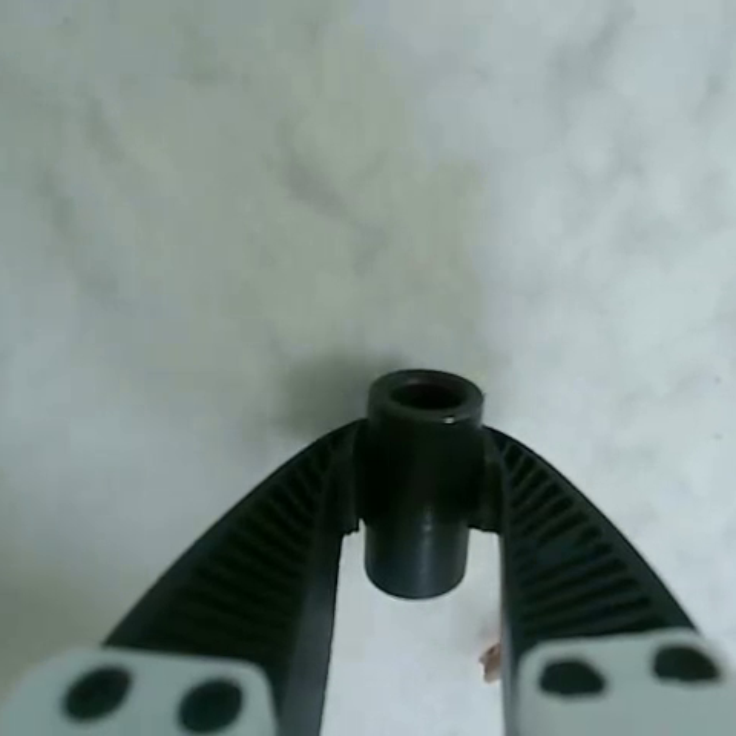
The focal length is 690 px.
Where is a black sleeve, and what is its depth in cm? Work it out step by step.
Pixel: (425, 491)
Opposite edges: (426, 370), (426, 598)
Span in the image = 598 - 370 = 228 px
True span ≈ 4.2 cm
Distance from the camera = focal length × true span / span in the image = 690 × 4.2 / 228 = 12.7 cm
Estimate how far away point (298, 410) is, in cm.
13.2
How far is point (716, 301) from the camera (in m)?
0.135
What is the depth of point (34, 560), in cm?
13.4
